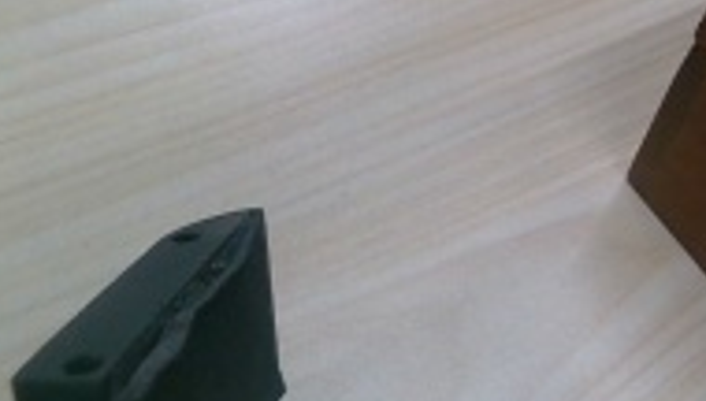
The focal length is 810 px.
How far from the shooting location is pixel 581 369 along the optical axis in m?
0.178

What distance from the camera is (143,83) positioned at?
8.74 inches

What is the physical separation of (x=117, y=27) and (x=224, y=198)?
0.209 ft

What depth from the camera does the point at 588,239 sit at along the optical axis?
0.645 feet

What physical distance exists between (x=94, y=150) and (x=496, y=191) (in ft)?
0.326

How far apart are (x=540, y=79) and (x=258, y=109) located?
78 millimetres

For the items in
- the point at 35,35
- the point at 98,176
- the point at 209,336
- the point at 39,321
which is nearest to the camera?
the point at 209,336

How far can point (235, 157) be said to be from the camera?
209 mm

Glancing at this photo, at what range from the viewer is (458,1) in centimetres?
24.1

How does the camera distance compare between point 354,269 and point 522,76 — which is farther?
point 522,76

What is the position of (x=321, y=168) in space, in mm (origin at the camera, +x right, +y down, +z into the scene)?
(-7, -8, 208)

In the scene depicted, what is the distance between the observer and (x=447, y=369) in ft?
0.586

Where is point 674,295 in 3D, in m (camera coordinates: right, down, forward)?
(0.079, 0.023, 0.188)

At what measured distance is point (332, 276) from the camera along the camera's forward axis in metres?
0.191

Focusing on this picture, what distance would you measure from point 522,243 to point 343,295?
0.149 feet

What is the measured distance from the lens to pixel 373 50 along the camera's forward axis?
230 mm

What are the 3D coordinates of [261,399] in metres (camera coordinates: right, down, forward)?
(-0.009, 0.021, 0.089)

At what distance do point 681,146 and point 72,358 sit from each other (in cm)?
15.3

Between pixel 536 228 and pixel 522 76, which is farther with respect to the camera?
pixel 522 76

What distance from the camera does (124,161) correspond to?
208 mm

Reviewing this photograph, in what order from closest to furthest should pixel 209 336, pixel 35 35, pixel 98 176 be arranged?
pixel 209 336
pixel 98 176
pixel 35 35

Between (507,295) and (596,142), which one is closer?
(507,295)

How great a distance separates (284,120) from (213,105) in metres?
0.019
